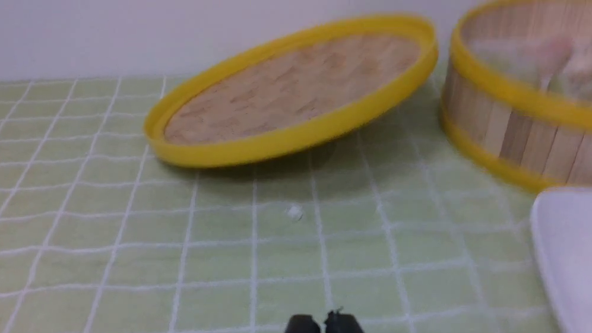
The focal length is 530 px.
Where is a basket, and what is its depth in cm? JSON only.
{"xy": [291, 94], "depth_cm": 51.0}
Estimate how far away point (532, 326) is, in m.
0.324
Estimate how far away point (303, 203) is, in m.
0.414
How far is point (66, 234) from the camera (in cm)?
38.3
